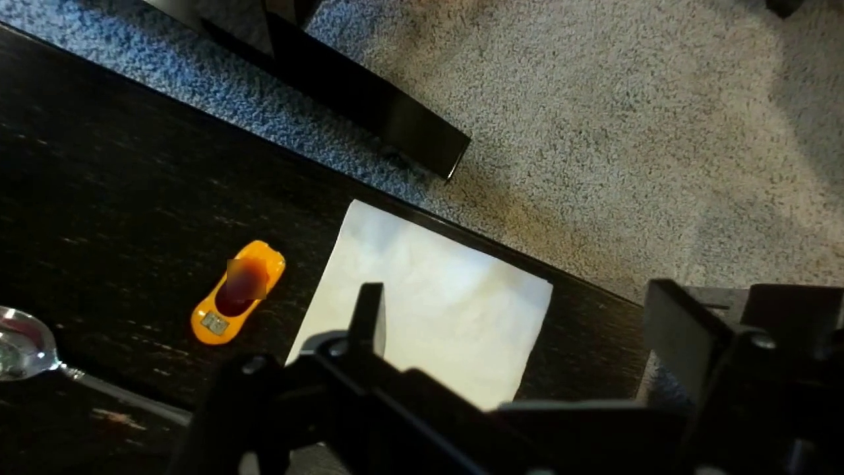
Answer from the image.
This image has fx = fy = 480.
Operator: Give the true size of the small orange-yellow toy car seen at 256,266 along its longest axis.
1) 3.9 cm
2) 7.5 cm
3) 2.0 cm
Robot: 2
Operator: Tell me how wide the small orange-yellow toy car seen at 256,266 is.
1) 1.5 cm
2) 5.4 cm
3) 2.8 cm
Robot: 3
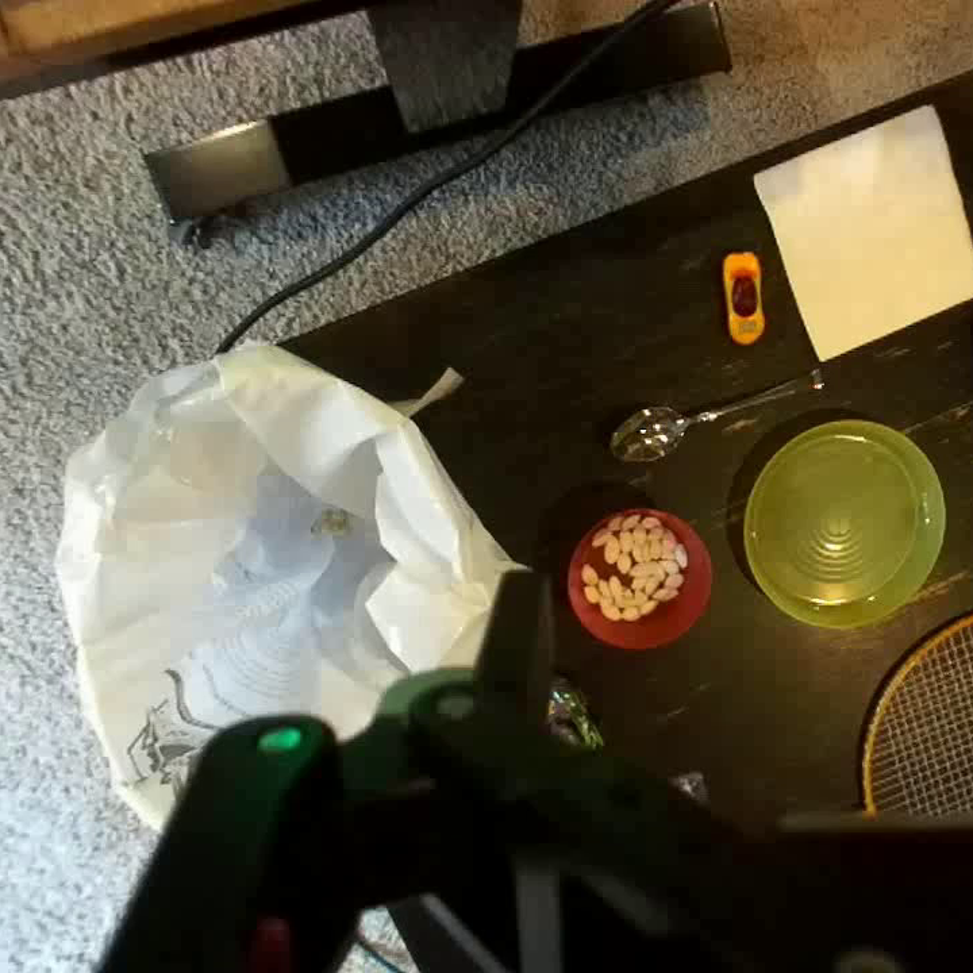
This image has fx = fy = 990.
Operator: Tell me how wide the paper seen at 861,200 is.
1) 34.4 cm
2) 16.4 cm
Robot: 2
